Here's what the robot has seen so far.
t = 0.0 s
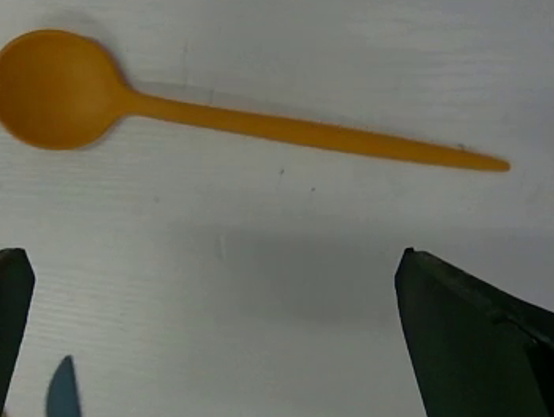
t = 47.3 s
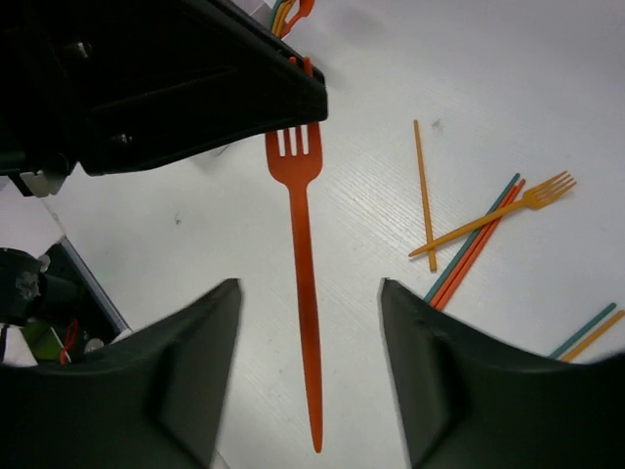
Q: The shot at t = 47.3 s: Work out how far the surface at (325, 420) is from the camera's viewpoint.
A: 38 centimeters
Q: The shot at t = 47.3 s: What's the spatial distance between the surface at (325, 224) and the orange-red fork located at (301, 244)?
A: 30 centimeters
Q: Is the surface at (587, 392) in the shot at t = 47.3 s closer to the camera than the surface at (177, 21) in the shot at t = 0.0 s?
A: yes
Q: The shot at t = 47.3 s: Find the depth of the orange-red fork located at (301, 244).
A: 15 centimeters
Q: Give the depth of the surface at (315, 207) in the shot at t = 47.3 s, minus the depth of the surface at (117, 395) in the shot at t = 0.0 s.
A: 22 centimeters
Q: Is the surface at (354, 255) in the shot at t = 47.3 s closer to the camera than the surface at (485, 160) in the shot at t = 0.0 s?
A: no
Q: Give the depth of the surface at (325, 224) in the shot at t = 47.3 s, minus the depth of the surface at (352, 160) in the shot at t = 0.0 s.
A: 24 centimeters
